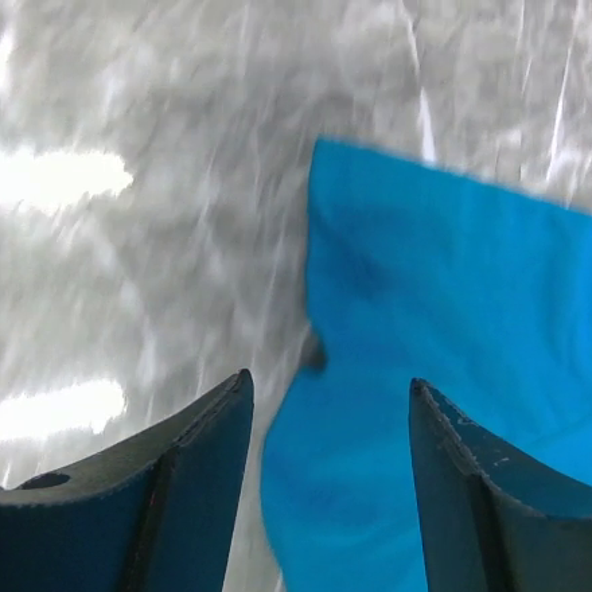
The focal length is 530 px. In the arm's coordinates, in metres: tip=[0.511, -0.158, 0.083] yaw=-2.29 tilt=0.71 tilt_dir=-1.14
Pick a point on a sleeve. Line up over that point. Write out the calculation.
Sleeve: pixel (460, 298)
Where the gripper would land: (282, 333)
Gap right in the image ≈ 0.077 m
Gap up in the image ≈ 0.010 m
Image right, in the arm's axes = (cos(yaw), sin(yaw)) = (cos(-2.29), sin(-2.29)) = (-0.659, -0.752)
Image up, in the arm's axes = (-sin(yaw), cos(yaw)) = (0.752, -0.659)
Move = gap right × image right + gap up × image up = 0.077 × (-0.659, -0.752) + 0.010 × (0.752, -0.659) = (-0.043, -0.064) m
Target = tip + move = (0.511, -0.158) + (-0.043, -0.064) = (0.468, -0.222) m
Distance to move = √((-0.043)² + (-0.064)²) = 0.077 m
Lined up already (within 0.02 m)? 0.077 ≥ 0.02, so no
